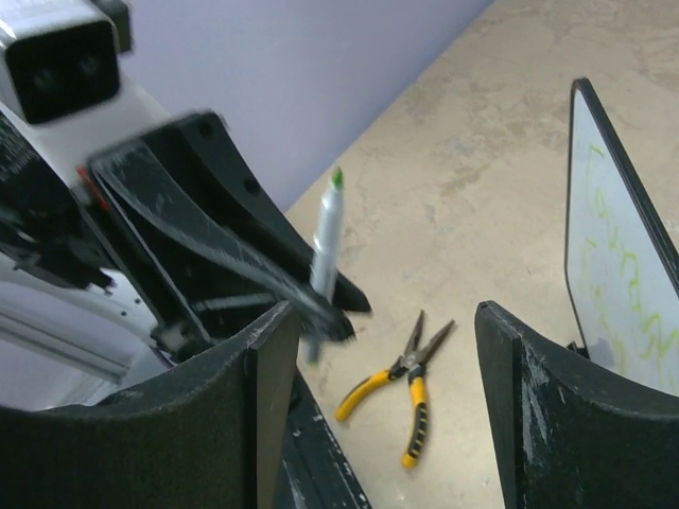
Compared with the spot at (343,301), is the spot at (463,190) closer to the camera?
no

Please tell me the depth of the spot at (372,310) as seen from the camera. Report lengths in centimetres.
56.1cm or so.

Report the depth value at the spot at (630,79). Report lengths in centimetres.
Approximately 50.4cm.

